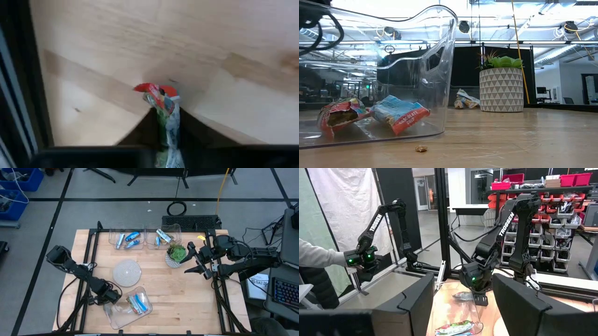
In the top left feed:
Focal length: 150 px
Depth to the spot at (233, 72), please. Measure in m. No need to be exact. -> 0.09m
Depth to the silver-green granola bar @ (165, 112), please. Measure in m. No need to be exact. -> 0.09m
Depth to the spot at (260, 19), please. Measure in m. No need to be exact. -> 0.07m
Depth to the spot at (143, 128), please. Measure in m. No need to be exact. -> 0.07m
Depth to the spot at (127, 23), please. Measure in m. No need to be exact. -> 0.09m
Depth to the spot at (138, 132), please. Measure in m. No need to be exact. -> 0.07m
